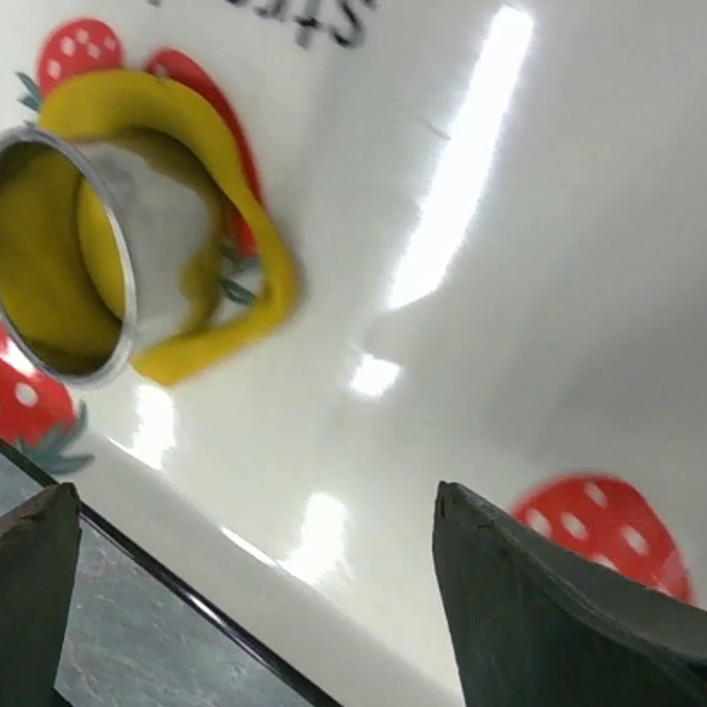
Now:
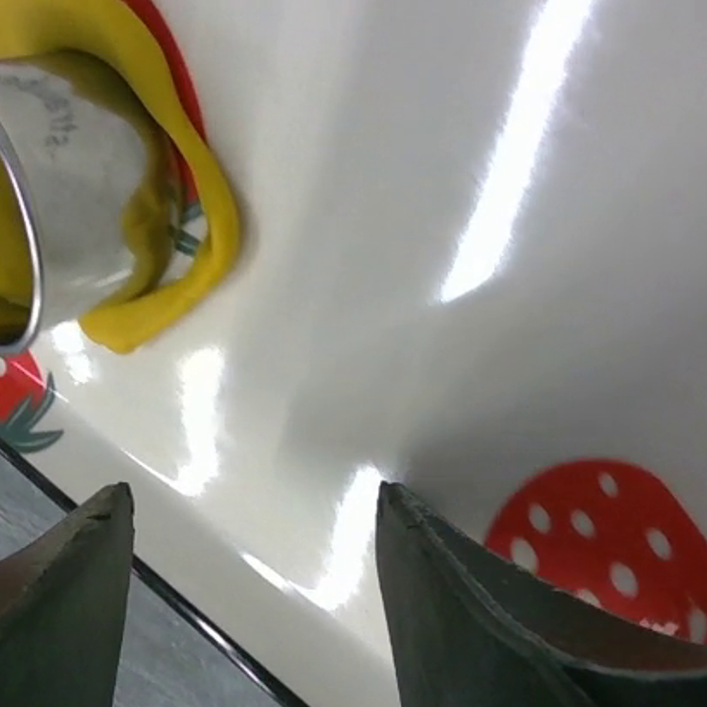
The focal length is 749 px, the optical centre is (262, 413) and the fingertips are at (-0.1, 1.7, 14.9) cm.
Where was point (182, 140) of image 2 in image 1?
[246, 209]
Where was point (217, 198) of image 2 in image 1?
[277, 257]
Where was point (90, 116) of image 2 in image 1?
[167, 187]
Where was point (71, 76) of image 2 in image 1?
[150, 153]
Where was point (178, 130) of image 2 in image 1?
[243, 200]
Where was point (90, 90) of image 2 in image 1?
[165, 165]
